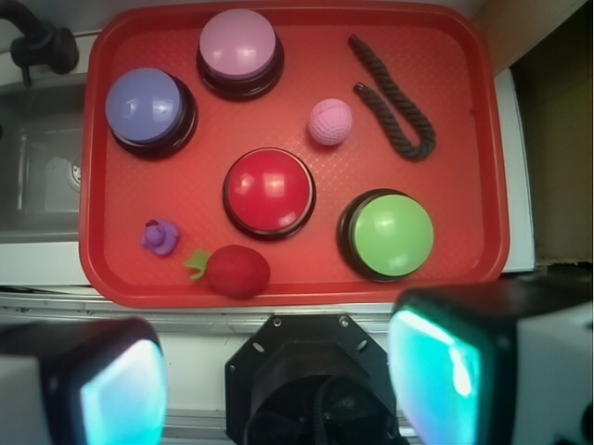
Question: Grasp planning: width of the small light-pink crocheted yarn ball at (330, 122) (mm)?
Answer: My estimate is 39 mm.

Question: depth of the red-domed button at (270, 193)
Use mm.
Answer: Approximately 262 mm.

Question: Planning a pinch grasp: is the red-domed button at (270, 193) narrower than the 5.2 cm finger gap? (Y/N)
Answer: N

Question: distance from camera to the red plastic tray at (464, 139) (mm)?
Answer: The camera is 303 mm from the red plastic tray at (464, 139).

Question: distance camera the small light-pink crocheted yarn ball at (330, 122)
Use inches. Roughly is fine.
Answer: 10 in, roughly.

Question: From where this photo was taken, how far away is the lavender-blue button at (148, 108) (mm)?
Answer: Its depth is about 269 mm.

